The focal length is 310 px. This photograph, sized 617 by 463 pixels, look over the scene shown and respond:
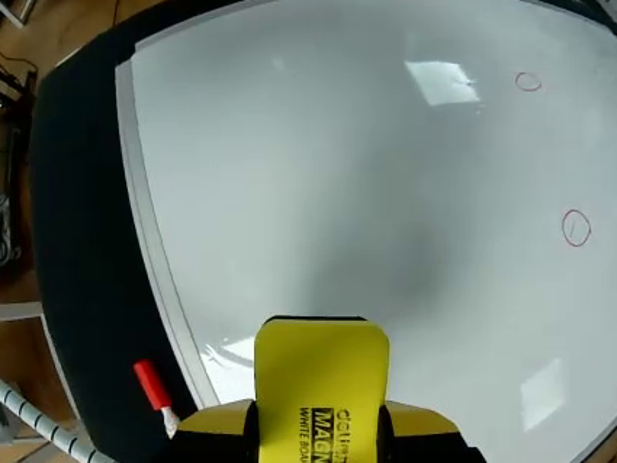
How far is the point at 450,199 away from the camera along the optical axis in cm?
20.6

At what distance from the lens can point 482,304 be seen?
19.4 centimetres

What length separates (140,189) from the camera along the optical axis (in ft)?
0.675

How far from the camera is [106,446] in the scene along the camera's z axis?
17.3 centimetres

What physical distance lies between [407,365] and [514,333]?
96 mm

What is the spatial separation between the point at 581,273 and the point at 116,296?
400 mm

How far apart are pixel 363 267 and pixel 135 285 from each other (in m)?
0.163

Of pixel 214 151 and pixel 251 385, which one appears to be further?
pixel 214 151

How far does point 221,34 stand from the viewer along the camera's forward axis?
23.2 cm

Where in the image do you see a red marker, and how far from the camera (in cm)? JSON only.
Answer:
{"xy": [154, 389], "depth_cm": 17.8}

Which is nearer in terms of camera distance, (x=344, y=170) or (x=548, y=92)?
(x=344, y=170)

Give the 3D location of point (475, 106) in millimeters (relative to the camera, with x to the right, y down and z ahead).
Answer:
(141, -113, 221)

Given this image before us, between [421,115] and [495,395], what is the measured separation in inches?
9.04

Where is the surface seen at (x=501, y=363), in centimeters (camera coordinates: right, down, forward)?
(15.1, 9.8, 18.7)

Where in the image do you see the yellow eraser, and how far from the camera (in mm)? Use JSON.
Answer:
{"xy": [321, 411], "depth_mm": 85}

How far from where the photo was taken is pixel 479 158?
21.3 cm

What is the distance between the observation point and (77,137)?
0.710 ft

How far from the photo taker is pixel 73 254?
0.199 meters
